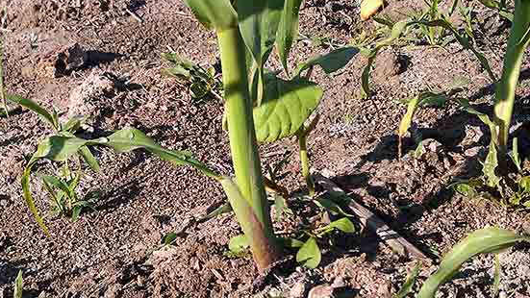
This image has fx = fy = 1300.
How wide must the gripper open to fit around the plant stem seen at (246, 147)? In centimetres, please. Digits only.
1.6
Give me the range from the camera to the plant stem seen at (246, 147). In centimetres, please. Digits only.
78.8
